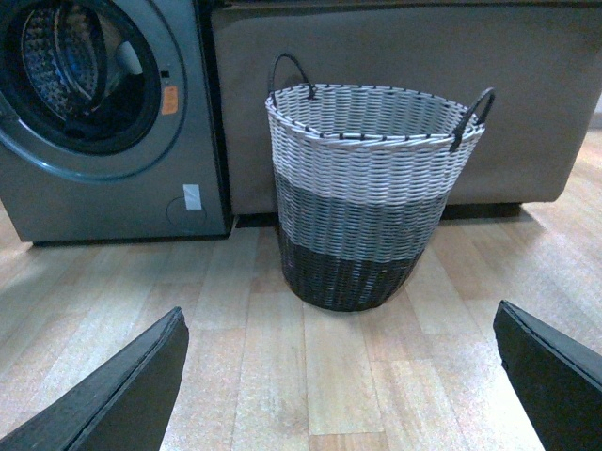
the surface at <392, 256> distance from lens: 729mm
the surface at <392, 260> observed depth: 737mm
camera range to the surface at <335, 190>: 660mm
farther item, the surface at <382, 333> vs the surface at <379, 176>: The surface at <382, 333>
distance from camera to the surface at <361, 300>: 796mm
depth to the surface at <239, 322>: 808mm
spatial distance the surface at <392, 256> to the surface at <392, 260>: 13mm
